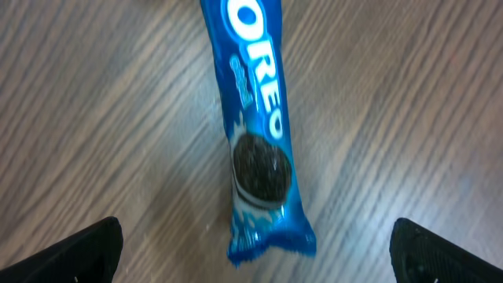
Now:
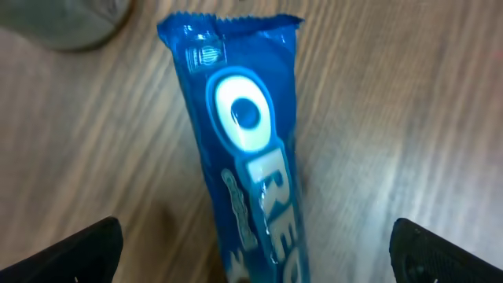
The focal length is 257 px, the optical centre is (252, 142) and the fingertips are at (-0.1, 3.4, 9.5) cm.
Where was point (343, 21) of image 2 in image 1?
[345, 9]
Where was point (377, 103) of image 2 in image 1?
[358, 73]
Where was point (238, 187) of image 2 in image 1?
[240, 65]
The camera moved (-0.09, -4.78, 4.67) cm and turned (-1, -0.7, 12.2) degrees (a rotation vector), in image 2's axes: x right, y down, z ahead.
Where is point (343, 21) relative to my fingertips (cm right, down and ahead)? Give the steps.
Match in image 1: (345, 9)
Lens distortion: small
Corrected for the turn = (345, 9) rotated by (1, 0.7, -12.2) degrees = (318, -15)
Parallax in y = -15 − 21 = -36 px
Pixels from centre = -15 − 142 = -157 px
Depth = (focal length × move down − pixels from centre × move ahead) / parallax = (257 × (-4.78) − (-157) × 4.67) / (-36) = (-1228.46 − (-733.19)) / (-36) = -495.27 / (-36) = 13.8 cm
Right of the camera = (x − centre x) × depth / focal length = (343 − 252) × 13.8 / 257 = 4.9 cm
Down from the camera = (y − centre y) × depth / focal length = (21 − 142) × 13.8 / 257 = -6.5 cm
Offset = (right, down, depth) − fingertips = (4.9, -6.5, 13.8) − (-0.1, 3.4, 9.5) = (5.0, -9.9, 4.3) cm
Would the fingertips close on that exact spot? no
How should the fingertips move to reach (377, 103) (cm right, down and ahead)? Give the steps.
Match in image 1: (358, 73)
Lens distortion: small
Corrected for the turn = (358, 73) rotated by (1, 0.7, -12.2) degrees = (345, 46)
Parallax in y = 46 − 103 = -57 px
Pixels from centre = 46 − 142 = -96 px
Depth = (focal length × move down − pixels from centre × move ahead) / parallax = (257 × (-4.78) − (-96) × 4.67) / (-57) = (-1228.46 − (-448.32)) / (-57) = -780.14 / (-57) = 13.7 cm
Right of the camera = (x − centre x) × depth / focal length = (377 − 252) × 13.7 / 257 = 6.7 cm
Down from the camera = (y − centre y) × depth / focal length = (103 − 142) × 13.7 / 257 = -2.1 cm
Offset = (right, down, depth) − fingertips = (6.7, -2.1, 13.7) − (-0.1, 3.4, 9.5) = (6.8, -5.5, 4.2) cm
Would the fingertips close on that exact spot? no
